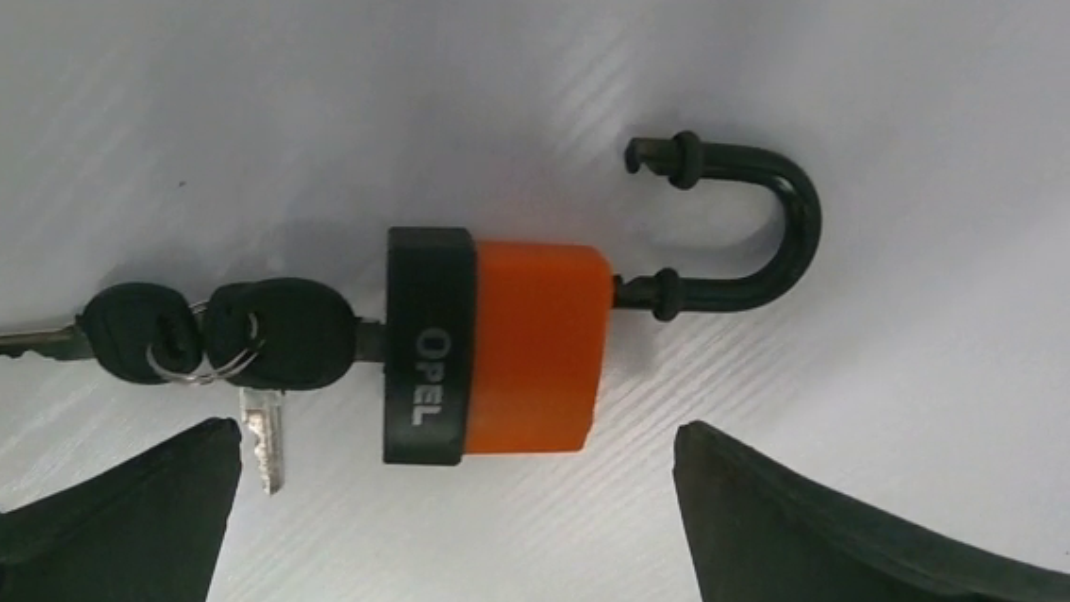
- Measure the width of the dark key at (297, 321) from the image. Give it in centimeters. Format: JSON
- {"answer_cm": 2.3}
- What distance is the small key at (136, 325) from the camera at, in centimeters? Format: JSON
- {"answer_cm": 14.8}
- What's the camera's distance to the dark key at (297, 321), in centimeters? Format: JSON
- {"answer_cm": 13.7}
